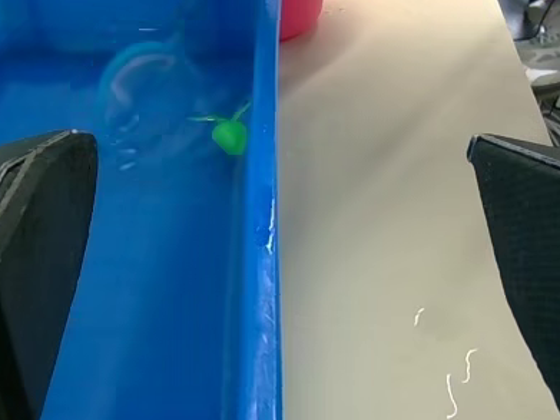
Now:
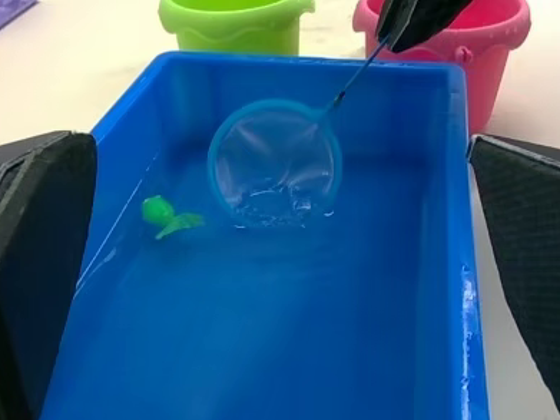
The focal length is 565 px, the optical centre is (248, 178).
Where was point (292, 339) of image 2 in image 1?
[120, 235]
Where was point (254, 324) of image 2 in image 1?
hidden
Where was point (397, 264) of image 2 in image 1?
[227, 154]
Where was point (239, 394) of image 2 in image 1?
hidden
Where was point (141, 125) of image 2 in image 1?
out of view
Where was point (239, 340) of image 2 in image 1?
hidden
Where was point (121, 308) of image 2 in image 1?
out of view
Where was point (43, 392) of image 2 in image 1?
on the gripper
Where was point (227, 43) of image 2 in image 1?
out of view
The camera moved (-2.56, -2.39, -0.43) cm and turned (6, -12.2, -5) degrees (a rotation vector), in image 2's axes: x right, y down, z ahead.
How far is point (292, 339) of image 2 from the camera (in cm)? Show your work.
Same point in image 1: (120, 235)
Lens distortion: small
Corrected for the turn = (120, 235) rotated by (-6, 12.2, 5) degrees = (234, 287)
Disparity in x = 234 - 292 = -58 px
Pixels from centre = 234 - 248 = -14 px
Depth = (focal length * move right - pixels from centre * move ahead) / disparity = (565 * (-2.56) - (-14) * (-0.43)) / (-58) = (-1446.4 - 6.02) / (-58) = -1452.42 / (-58) = 25.0 cm
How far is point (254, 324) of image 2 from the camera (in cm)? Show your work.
Same point in image 1: hidden, so can't triangulate
Depth by eye: about 25.7 cm
